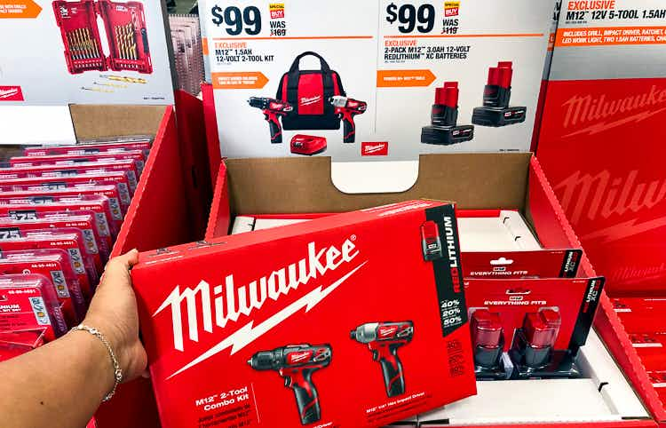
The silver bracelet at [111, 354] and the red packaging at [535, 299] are 47.3 cm apart.
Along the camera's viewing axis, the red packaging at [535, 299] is 73.2 cm out.
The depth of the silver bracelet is 58.1 cm.
